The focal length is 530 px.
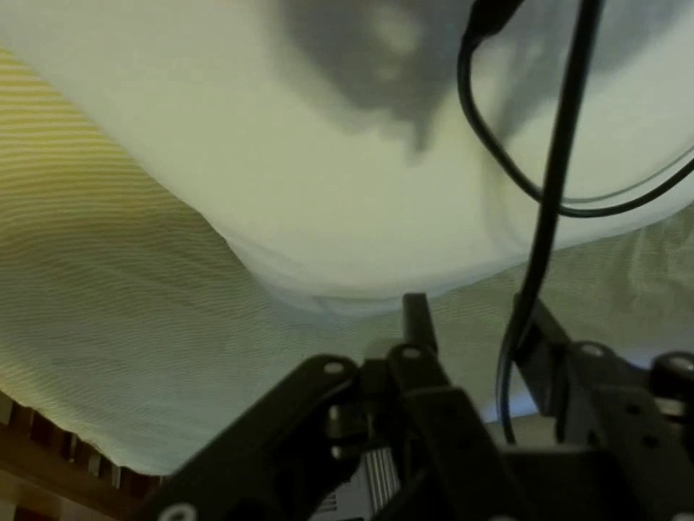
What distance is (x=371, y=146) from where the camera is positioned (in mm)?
224

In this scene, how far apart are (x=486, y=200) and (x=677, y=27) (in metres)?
0.108

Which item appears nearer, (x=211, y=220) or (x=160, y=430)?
(x=211, y=220)

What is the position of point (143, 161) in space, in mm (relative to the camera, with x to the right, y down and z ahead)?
(-87, -42, 233)

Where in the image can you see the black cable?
(550,205)

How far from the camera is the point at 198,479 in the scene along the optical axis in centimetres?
8.8

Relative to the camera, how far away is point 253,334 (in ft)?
2.339

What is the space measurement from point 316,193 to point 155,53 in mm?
91

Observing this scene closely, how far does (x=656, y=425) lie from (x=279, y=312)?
2.008 feet

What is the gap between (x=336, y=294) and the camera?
1.154 ft

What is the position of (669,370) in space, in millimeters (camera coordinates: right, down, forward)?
(72, 25, 114)

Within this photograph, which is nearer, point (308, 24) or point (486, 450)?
point (486, 450)

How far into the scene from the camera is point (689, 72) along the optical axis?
22.3 centimetres

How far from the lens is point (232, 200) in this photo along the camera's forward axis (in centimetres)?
24.8

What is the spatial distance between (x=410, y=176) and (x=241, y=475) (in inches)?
7.00

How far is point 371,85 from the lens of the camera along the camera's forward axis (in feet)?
0.645

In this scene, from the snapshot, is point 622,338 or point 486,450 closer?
point 486,450

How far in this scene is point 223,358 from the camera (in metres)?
0.744
